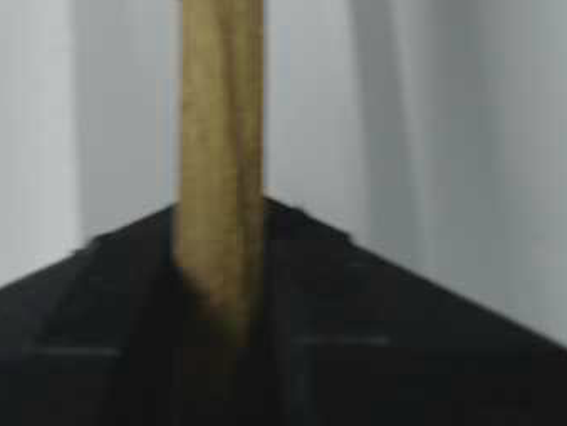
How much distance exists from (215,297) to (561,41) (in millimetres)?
141

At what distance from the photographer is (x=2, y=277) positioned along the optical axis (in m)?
0.213

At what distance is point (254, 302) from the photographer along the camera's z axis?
0.123 meters

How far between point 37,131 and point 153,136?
0.084 ft

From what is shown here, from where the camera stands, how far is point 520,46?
236mm

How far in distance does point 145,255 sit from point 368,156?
11.8 cm

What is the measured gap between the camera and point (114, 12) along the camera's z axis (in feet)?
0.700

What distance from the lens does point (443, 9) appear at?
0.236m

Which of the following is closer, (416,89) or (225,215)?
(225,215)

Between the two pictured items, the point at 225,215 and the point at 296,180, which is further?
the point at 296,180

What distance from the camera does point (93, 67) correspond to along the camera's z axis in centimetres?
21.2

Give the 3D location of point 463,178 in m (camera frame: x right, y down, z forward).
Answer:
(0.037, -0.007, 0.228)

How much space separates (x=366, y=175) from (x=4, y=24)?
82 millimetres

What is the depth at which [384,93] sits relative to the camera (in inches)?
9.02

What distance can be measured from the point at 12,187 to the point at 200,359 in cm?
10.7

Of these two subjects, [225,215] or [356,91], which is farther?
[356,91]

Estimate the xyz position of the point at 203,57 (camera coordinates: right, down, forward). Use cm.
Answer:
(-0.9, -1.8, 12.6)

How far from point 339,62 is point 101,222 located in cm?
5.9

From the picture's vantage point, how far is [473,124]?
0.756 ft

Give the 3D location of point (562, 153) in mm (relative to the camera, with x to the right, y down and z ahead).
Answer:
(58, -13, 231)

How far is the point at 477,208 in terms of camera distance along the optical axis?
0.227 m
